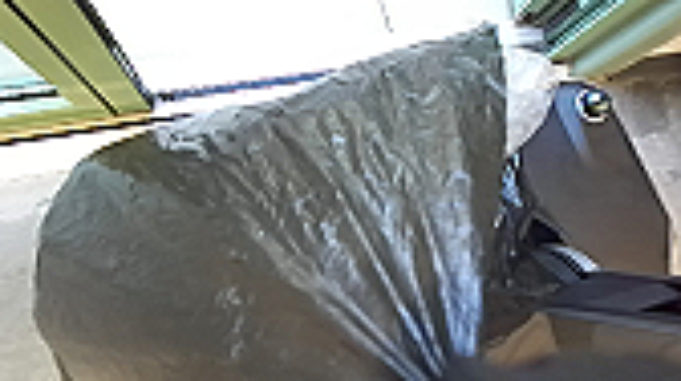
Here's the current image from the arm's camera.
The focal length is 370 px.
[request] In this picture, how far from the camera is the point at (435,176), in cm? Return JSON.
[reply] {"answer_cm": 13.5}
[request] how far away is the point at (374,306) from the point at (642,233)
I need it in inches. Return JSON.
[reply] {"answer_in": 22.9}
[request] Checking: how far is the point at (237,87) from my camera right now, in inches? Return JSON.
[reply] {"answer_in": 32.3}
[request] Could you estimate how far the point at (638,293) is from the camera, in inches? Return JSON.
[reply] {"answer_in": 11.1}
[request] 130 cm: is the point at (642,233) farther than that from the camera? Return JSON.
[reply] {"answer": false}
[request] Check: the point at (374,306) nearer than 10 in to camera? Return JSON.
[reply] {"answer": true}
